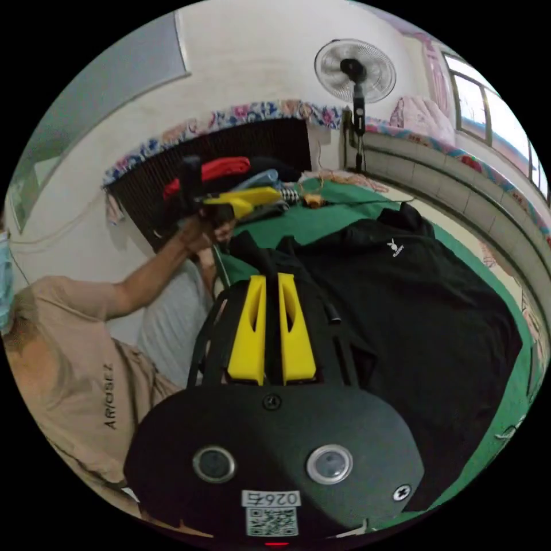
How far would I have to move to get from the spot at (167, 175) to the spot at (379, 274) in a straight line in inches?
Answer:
Approximately 59 inches
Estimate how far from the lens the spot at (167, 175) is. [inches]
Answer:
Approximately 37 inches
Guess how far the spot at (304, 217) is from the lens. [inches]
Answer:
Approximately 32 inches
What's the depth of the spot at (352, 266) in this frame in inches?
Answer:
Approximately 20 inches
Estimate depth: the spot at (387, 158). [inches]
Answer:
Approximately 46 inches
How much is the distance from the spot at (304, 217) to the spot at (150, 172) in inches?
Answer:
Approximately 49 inches
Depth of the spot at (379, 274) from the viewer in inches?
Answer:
Approximately 18 inches
